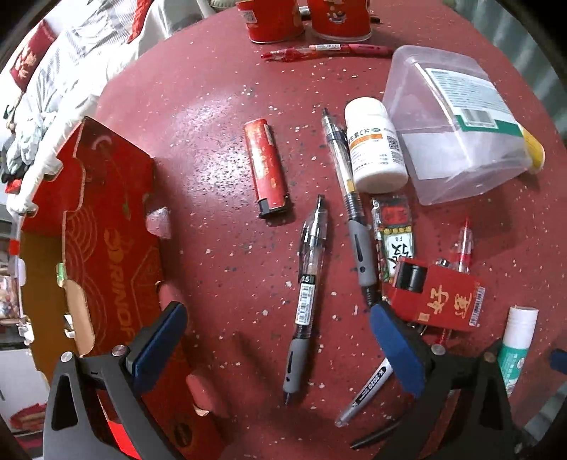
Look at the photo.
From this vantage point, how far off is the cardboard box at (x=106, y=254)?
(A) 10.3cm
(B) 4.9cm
A
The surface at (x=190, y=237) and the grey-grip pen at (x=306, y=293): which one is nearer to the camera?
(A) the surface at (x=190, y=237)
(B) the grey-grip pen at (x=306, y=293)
B
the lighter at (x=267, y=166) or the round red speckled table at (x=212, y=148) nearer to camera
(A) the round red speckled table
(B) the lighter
B
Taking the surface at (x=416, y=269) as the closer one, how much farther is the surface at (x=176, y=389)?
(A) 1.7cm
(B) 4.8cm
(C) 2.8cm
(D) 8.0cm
C
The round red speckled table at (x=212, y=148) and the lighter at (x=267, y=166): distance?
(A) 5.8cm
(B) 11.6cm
A
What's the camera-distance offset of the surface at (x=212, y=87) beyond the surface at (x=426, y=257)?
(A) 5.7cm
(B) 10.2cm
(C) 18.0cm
A
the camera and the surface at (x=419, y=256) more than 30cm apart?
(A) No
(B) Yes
A
